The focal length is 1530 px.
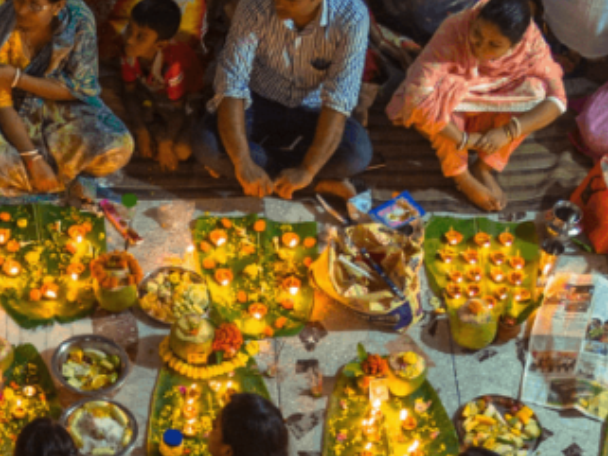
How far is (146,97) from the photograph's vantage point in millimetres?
6322

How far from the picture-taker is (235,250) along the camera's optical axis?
597cm

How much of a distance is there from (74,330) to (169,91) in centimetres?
116

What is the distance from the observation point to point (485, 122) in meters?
6.19

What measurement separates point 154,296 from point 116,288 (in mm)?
162

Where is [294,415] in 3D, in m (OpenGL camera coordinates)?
(-0.04, -0.67, -5.54)

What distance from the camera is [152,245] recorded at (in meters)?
5.94

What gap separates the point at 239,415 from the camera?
433 centimetres

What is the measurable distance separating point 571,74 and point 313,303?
174 cm

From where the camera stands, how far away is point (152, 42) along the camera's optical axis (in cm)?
589

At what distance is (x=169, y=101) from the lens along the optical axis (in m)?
6.33

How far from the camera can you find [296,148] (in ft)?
20.0

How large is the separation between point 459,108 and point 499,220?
0.50 meters

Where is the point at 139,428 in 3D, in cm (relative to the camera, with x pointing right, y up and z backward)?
(-58, -71, -537)

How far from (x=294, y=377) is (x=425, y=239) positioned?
89 cm

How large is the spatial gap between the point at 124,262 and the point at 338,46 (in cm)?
115

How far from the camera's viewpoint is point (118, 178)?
20.0 feet

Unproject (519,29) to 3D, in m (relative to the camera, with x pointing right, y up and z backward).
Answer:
(0.77, 0.72, -5.75)
